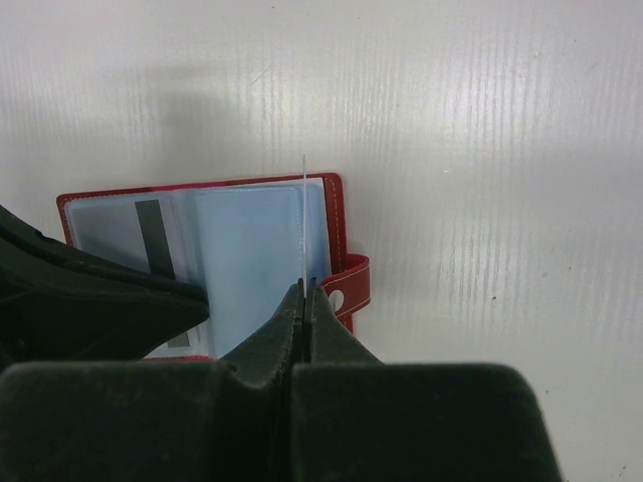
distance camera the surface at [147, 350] Roughly 19.3cm from the viewpoint.
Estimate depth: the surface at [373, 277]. It's about 20.2cm away.
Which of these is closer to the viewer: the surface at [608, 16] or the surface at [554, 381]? The closer one is the surface at [608, 16].
